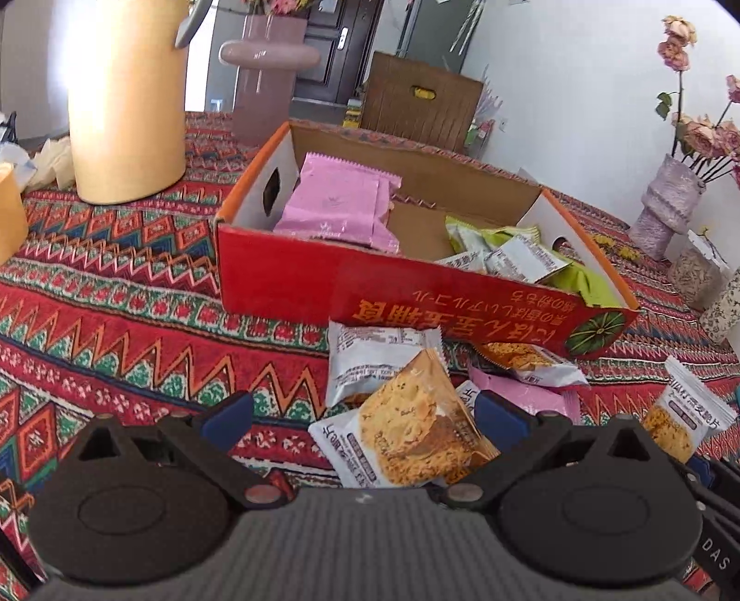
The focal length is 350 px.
**Guess how far pixel 185,78 is from the lens. Roughly is fine.**
Roughly 0.3 m

**Measure the straight-line distance from pixel 447,15 to pixel 132,103. Roughly is fine.**
Roughly 3.1 m

**Pixel 447,15 farther than pixel 132,103 by? Roughly is fine.**
Roughly 1.9 m

**Camera distance of pixel 347,18? Roughly is fine.**
Roughly 3.3 m

**From where the camera sits, does pixel 212,272 lie nearer than pixel 521,91? (yes/no)**
Yes

